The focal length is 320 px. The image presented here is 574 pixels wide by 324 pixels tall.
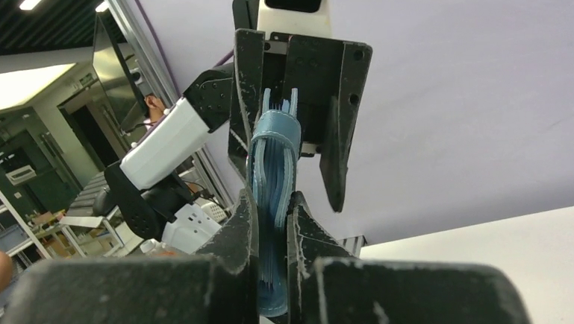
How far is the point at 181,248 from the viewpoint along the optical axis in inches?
19.13

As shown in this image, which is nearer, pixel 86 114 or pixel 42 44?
pixel 42 44

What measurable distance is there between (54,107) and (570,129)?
5290 millimetres

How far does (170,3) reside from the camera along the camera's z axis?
696 mm

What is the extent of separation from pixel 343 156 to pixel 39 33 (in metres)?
4.47

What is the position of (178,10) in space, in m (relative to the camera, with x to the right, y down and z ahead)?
(-0.240, -0.333, 0.698)

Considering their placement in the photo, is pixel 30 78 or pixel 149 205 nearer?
pixel 149 205

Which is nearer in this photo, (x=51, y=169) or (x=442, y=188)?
(x=442, y=188)

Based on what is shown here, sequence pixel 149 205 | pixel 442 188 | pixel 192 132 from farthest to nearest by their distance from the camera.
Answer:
pixel 442 188
pixel 149 205
pixel 192 132

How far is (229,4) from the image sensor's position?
0.66 metres

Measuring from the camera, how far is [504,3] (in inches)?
20.43

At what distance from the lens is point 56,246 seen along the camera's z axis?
153.75 inches

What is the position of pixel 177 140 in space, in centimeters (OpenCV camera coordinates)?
(-14.0, -2.8, 40.8)

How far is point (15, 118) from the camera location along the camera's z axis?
13.417ft

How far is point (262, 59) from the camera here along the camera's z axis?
226 millimetres

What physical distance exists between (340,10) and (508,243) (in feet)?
1.67

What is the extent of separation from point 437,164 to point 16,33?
13.805ft

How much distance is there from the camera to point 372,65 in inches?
24.43

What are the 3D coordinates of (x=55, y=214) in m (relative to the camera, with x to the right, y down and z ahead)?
(-3.130, 0.708, 4.258)

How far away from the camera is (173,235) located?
478mm

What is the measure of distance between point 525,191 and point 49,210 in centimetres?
519.4

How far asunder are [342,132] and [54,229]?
4.93 m

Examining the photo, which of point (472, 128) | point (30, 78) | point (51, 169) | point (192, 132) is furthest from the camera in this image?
point (51, 169)
